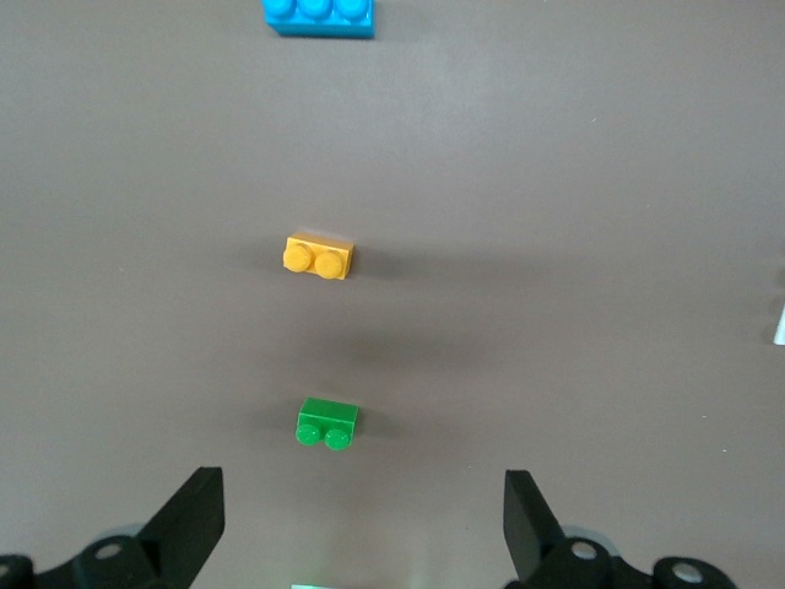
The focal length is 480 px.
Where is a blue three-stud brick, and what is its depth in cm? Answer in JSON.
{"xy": [287, 21], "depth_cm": 41.7}
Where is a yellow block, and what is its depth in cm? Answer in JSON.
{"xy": [323, 257], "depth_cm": 46.8}
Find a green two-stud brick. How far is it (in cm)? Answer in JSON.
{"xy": [325, 420], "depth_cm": 52.7}
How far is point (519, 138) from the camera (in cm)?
47.2
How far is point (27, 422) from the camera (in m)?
0.587
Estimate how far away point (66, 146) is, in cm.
49.0
